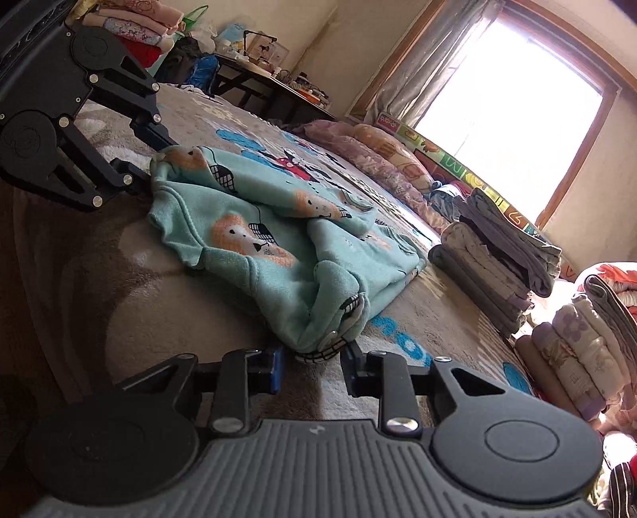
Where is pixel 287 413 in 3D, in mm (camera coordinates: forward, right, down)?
(127, -13, 67)

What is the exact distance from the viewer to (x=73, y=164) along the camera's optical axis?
126 mm

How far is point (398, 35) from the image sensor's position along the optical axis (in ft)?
5.62

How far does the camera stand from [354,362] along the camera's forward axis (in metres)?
0.10

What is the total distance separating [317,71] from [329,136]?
3.405ft

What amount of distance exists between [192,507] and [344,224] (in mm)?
272

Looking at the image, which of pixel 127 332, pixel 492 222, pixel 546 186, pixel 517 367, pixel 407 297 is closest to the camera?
pixel 127 332

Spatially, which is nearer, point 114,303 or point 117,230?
point 114,303

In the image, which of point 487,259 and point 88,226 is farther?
point 487,259

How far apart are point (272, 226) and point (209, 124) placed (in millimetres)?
362

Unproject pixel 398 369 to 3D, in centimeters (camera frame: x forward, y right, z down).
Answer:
(8.4, 2.5, 3.1)

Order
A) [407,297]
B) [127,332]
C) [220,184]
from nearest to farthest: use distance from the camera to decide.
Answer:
[127,332] < [220,184] < [407,297]

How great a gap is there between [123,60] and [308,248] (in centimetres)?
21.2

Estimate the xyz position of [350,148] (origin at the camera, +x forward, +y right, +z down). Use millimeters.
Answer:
(1510, 194, -652)

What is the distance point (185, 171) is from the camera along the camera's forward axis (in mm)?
195

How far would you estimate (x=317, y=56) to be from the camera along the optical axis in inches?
81.25

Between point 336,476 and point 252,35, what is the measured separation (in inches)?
89.71

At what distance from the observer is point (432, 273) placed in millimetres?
516

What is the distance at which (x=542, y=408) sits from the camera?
50 mm

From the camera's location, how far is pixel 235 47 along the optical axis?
145.0cm

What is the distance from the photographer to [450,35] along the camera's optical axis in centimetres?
141.8

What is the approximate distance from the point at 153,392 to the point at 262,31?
7.988 feet

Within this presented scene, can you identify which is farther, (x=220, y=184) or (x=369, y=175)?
(x=369, y=175)
